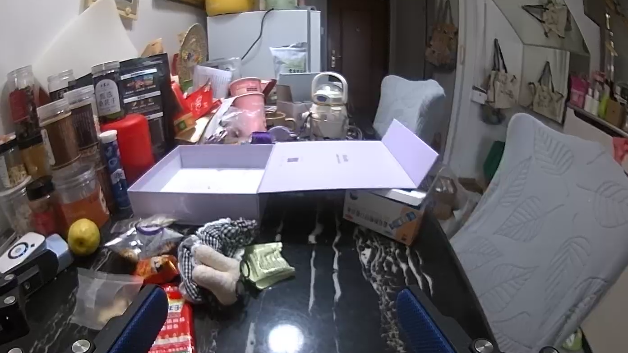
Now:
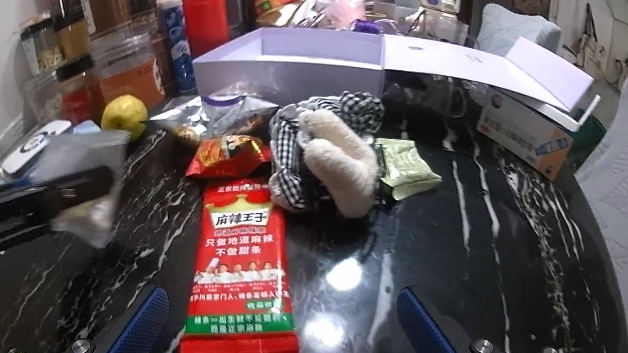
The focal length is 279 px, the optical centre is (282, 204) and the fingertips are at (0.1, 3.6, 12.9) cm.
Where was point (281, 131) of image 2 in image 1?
[184, 256]
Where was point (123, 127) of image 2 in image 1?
[84, 245]
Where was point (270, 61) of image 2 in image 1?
[180, 192]
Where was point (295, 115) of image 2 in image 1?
[191, 244]
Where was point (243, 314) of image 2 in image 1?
out of view
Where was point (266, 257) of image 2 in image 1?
[181, 329]
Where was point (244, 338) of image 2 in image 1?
out of view
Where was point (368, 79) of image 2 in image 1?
[248, 201]
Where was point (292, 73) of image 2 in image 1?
[196, 201]
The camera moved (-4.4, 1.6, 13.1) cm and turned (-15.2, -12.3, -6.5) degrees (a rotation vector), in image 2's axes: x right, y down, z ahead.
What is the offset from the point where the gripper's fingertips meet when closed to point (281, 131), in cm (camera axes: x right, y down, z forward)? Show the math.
In image 1: (184, 256)
Lens distortion: too large to triangulate
Estimated depth ~ 17.8 cm
Right of the camera ~ 0.0 cm
Down from the camera ~ -4.8 cm
From the fingertips = (right, down, depth) - fingertips = (0.0, -4.8, 17.8) - (0.1, 3.6, 12.9) = (-0.1, -8.4, 4.9) cm
If I closed now, would that point be between the fingertips? no
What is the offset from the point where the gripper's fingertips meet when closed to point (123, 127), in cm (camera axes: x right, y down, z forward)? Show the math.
In image 1: (84, 245)
Lens distortion: too large to triangulate
Estimated depth ~ 24.7 cm
Right of the camera ~ -16.4 cm
Down from the camera ~ -7.9 cm
From the fingertips = (right, down, depth) - fingertips = (-16.4, -7.9, 24.7) - (0.1, 3.6, 12.9) = (-16.5, -11.5, 11.8) cm
If I closed now, would that point be between the fingertips? no
